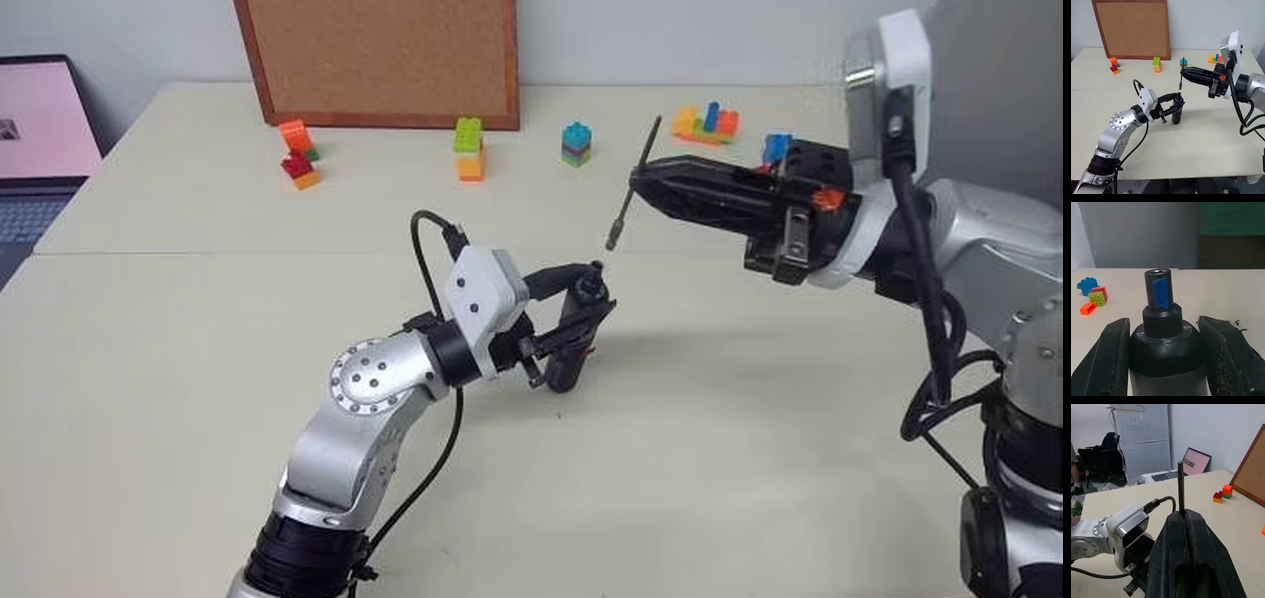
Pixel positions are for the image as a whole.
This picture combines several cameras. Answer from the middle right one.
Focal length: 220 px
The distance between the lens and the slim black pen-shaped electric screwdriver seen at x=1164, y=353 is 8.0 cm.
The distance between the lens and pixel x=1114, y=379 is 6.0 cm.
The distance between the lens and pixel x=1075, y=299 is 52.1 cm.
